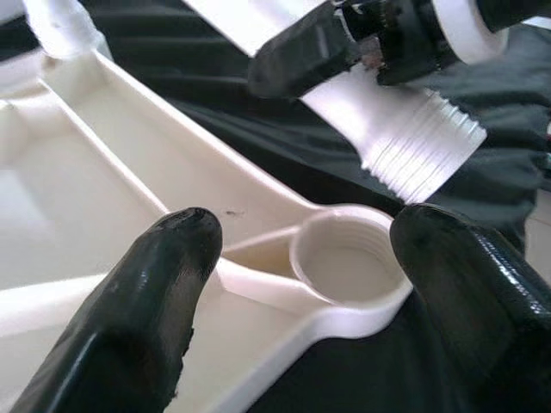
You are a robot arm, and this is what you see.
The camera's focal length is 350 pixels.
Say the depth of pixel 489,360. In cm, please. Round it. Pixel 489,360 sits about 6 cm away.
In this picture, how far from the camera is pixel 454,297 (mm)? Maybe 72 mm.
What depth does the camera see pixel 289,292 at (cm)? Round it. Close to 13 cm.
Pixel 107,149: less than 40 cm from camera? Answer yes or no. Yes.
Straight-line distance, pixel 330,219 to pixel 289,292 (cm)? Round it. About 4 cm, straight-line.
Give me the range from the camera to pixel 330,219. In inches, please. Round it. 6 in from the camera.
